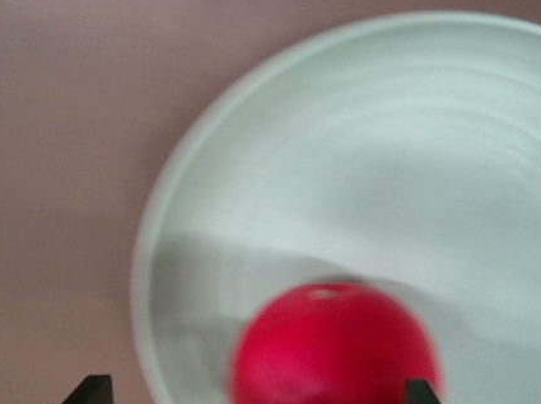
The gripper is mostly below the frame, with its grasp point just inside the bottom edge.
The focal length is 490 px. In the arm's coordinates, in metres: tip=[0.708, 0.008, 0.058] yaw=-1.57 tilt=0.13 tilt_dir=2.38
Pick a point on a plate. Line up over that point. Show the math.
Plate: pixel (476, 164)
Spot straight below the gripper: (262, 389)
Offset right in the picture ~ 0.080 m
Offset up in the picture ~ 0.068 m
Picture right, in the arm's axes = (cos(yaw), sin(yaw)) = (cos(-1.57), sin(-1.57)) = (0.001, -1.000)
Picture up, in the arm's axes = (-sin(yaw), cos(yaw)) = (1.000, 0.001)
Move = offset right * picture right + offset up * picture up = 0.080 * (0.001, -1.000) + 0.068 * (1.000, 0.001) = (0.068, -0.080) m
Target = tip + move = (0.708, 0.008) + (0.068, -0.080) = (0.776, -0.072) m
Distance to move = sqrt(0.068**2 + (-0.080)**2) = 0.105 m
Already lined up (within 0.02 m)? 0.105 >= 0.02, so no
